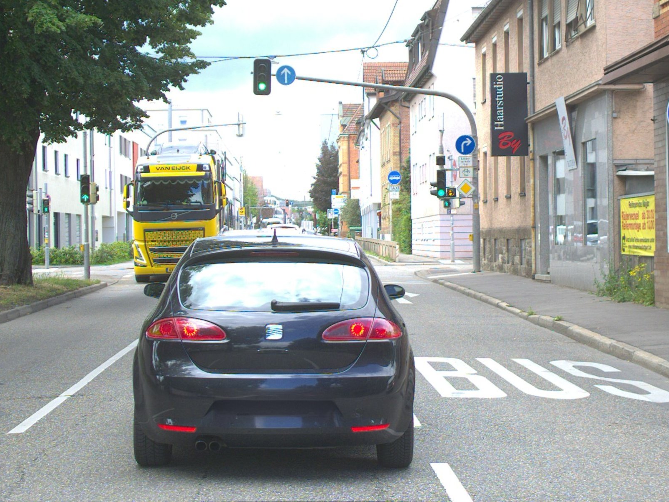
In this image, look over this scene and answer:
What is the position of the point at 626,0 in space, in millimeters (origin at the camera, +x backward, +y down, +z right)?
(-26610, -4611, 5414)

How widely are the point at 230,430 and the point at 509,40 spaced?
3359 cm

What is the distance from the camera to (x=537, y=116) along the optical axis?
34654mm

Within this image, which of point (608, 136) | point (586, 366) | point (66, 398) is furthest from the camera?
point (608, 136)

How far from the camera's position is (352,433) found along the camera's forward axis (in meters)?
8.12

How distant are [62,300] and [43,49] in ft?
17.0

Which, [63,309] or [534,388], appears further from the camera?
[63,309]

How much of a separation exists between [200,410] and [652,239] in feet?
58.6

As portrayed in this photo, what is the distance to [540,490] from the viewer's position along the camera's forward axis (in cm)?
843

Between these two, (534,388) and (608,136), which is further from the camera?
(608,136)

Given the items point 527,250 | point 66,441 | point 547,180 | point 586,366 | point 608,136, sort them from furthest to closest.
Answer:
point 527,250 → point 547,180 → point 608,136 → point 586,366 → point 66,441

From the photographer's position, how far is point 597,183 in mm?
28948

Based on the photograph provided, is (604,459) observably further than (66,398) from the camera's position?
No

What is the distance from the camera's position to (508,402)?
12.6 meters

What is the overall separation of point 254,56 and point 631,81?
20.7m

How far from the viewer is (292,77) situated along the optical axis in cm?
4203

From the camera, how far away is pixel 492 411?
11918mm

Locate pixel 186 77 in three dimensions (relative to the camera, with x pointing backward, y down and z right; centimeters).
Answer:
(-3158, -381, -327)

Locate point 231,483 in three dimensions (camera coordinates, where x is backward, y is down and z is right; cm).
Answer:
(-841, 136, -60)

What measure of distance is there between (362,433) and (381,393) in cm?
25

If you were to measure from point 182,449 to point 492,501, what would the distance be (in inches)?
70.1

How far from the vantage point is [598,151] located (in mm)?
28977

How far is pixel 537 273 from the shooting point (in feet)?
119
